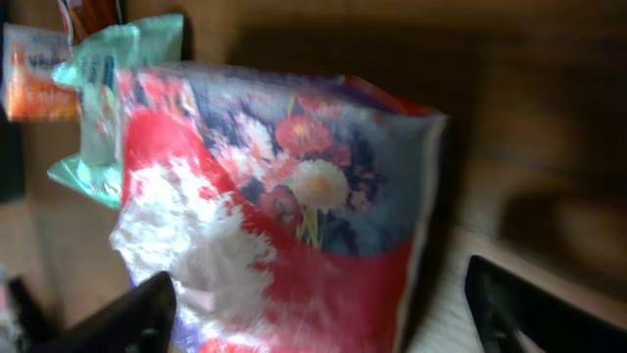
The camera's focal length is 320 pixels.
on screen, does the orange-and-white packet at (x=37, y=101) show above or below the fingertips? Above.
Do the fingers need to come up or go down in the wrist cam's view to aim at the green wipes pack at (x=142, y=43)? Up.
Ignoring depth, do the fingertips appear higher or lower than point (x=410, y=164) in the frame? Lower.
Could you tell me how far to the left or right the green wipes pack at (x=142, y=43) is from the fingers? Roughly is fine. 9 cm left.
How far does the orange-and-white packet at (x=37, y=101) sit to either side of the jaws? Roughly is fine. 22 cm left.
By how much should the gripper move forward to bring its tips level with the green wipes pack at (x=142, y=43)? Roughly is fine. 11 cm.
